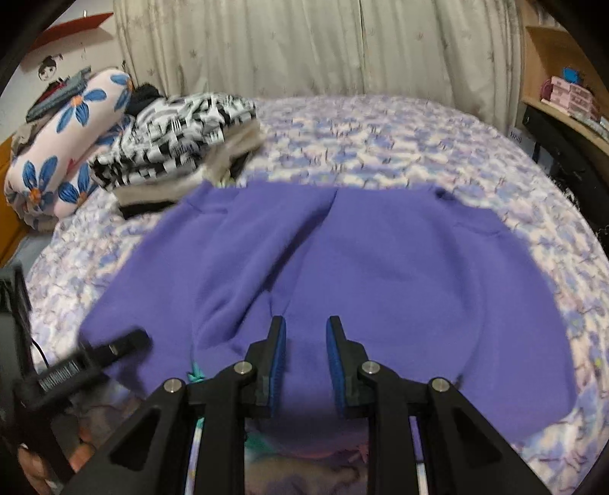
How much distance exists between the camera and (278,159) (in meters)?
0.432

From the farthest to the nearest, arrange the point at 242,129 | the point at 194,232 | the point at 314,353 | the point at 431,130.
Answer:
1. the point at 431,130
2. the point at 242,129
3. the point at 194,232
4. the point at 314,353

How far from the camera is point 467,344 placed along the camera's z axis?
5.08 inches

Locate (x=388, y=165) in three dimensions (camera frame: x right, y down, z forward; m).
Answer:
(0.152, -0.177, 0.383)

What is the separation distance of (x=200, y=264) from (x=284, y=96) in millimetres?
1273

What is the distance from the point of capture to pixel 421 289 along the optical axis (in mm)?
167

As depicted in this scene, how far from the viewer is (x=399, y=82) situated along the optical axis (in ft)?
2.889

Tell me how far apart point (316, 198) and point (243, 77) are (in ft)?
4.270

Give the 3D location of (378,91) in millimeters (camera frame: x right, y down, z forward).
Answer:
(390, -908, 954)

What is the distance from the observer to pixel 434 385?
0.206ft

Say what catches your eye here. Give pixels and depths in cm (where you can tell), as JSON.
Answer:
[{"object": "flowered bedspread", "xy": [381, 130], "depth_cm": 51.5}, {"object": "floral rolled quilt", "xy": [65, 141]}, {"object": "purple sweatshirt", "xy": [381, 267], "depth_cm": 18.4}]

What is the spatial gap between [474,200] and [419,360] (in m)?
0.328

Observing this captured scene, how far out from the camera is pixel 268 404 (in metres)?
0.064

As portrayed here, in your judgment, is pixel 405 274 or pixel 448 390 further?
pixel 405 274

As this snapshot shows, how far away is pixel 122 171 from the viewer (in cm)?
30.7

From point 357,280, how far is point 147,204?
0.417 metres

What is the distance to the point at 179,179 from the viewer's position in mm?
318

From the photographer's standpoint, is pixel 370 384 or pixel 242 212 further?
pixel 242 212
